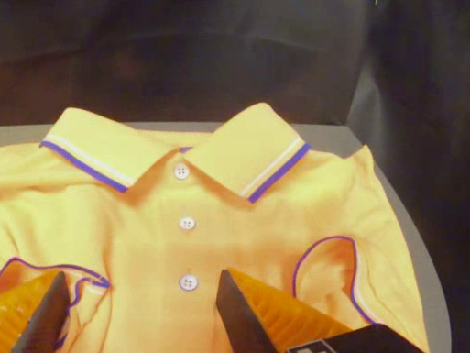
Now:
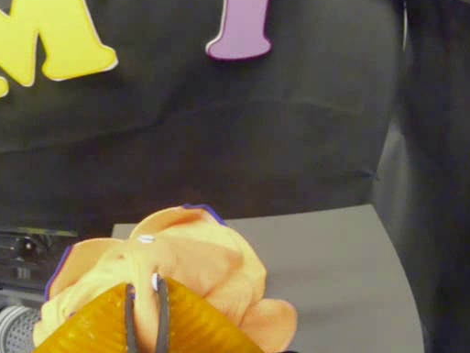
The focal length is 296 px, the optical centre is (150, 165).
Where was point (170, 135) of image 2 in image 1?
[97, 60]
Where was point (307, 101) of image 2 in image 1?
[261, 31]
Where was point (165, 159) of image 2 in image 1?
[90, 90]
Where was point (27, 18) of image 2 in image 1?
out of view
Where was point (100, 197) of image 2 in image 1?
hidden
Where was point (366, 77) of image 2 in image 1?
[333, 15]
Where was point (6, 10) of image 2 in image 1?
out of view
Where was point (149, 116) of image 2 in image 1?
[73, 37]
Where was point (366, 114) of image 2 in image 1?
[334, 59]
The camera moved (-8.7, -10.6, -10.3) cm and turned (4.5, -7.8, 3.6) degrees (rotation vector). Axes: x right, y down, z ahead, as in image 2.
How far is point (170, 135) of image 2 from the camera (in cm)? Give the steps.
In image 1: (97, 60)
Lens distortion: too large to triangulate
Depth ≈ 65.5 cm
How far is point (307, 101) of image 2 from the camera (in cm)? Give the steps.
In image 1: (261, 31)
Lens distortion: too large to triangulate
Depth ≈ 56.7 cm
